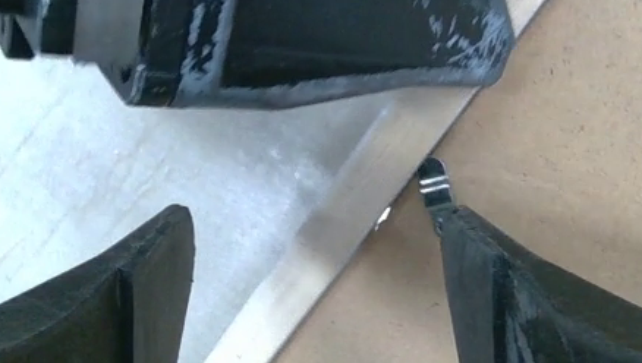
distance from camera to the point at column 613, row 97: 15 centimetres
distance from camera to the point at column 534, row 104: 16 centimetres
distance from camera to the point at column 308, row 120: 19 centimetres
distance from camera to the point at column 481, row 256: 11 centimetres
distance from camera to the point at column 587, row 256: 16 centimetres
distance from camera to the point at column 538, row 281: 10 centimetres
